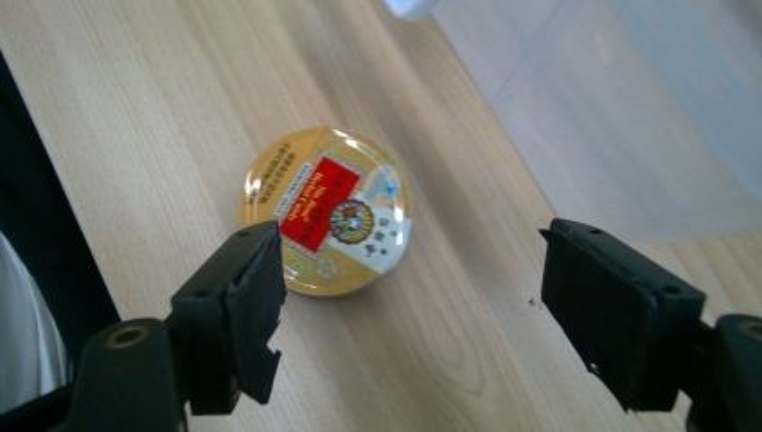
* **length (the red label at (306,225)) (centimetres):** 3.5
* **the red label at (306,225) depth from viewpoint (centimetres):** 15.4
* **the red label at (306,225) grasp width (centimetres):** 1.4
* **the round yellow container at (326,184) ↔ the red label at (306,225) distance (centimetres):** 1.8
